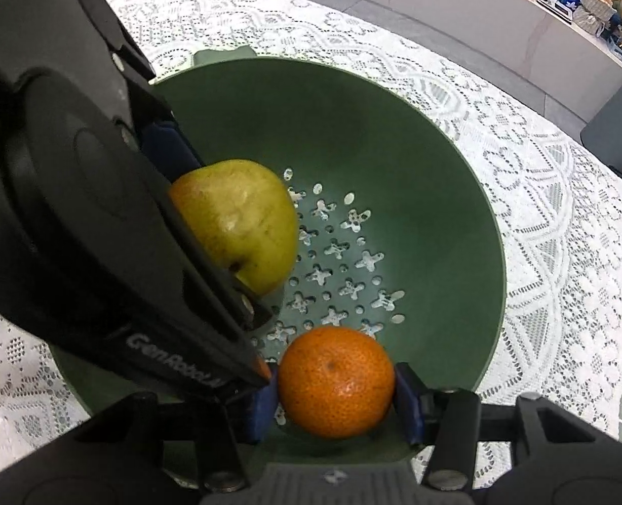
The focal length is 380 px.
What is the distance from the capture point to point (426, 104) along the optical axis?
322 millimetres

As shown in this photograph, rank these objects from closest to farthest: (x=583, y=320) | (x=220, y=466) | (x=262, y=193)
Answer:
(x=220, y=466) < (x=262, y=193) < (x=583, y=320)

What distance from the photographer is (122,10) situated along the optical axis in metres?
0.353

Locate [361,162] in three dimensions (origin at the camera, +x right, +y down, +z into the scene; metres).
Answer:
(0.029, -0.053, 0.217)

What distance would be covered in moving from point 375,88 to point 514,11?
1299 millimetres

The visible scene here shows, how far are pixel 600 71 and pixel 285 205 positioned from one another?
146.0 cm

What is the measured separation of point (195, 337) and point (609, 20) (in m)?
1.656

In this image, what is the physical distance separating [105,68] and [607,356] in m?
0.354

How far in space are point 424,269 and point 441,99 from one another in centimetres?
21.3

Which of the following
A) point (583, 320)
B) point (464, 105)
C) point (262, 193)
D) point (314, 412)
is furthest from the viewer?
point (464, 105)

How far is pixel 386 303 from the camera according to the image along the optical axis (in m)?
0.219

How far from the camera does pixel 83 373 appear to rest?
0.113 m

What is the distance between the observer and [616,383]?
0.218 metres

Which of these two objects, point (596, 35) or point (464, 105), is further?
point (596, 35)

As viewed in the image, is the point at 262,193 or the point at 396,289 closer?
the point at 262,193

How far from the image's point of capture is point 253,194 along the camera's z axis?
0.463ft

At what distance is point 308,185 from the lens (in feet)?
0.793

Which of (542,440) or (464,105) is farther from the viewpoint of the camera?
(464,105)

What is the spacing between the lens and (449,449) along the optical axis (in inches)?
2.49

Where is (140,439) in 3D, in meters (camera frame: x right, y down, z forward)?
(-0.036, 0.038, 0.066)

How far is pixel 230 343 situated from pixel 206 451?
2.5 cm

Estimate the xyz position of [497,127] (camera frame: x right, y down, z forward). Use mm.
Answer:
(180, -126, 326)

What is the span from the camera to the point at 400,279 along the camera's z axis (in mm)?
216
